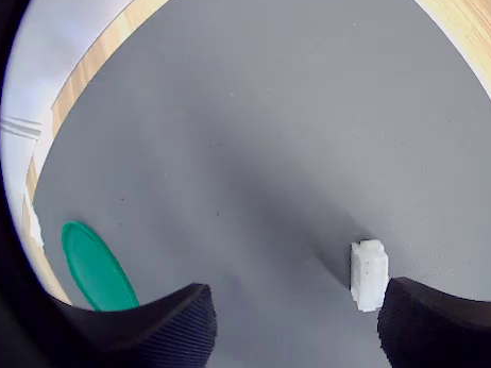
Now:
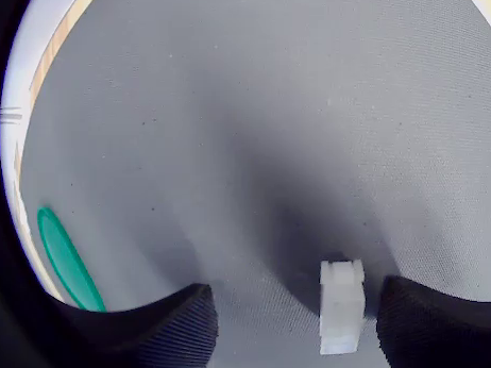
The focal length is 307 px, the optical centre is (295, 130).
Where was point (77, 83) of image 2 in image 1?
[125, 112]
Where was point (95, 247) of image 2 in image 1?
[142, 258]
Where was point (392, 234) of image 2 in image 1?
[400, 224]
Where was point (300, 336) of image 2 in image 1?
[333, 314]
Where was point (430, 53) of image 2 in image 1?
[422, 95]
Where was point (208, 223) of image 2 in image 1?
[265, 225]
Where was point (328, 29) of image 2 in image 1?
[351, 81]
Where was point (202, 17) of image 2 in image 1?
[254, 67]
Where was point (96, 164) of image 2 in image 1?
[153, 184]
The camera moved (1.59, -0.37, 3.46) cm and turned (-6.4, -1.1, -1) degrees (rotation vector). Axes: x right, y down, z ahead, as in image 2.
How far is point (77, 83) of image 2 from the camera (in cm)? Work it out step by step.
Match in image 1: (125, 112)
Lens distortion: too large to triangulate
Estimated depth ≈ 9.3 cm
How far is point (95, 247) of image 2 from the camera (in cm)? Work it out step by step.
Match in image 1: (142, 258)
Lens distortion: too large to triangulate
Estimated depth ≈ 8.9 cm
